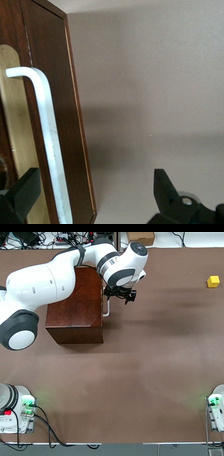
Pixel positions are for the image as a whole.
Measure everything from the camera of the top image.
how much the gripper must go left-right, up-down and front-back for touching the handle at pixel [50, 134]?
3.9 cm to the left / 3.9 cm up / 0.2 cm forward
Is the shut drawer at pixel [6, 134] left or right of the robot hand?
Left
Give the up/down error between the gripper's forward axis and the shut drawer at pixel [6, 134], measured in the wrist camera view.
4.0 cm up
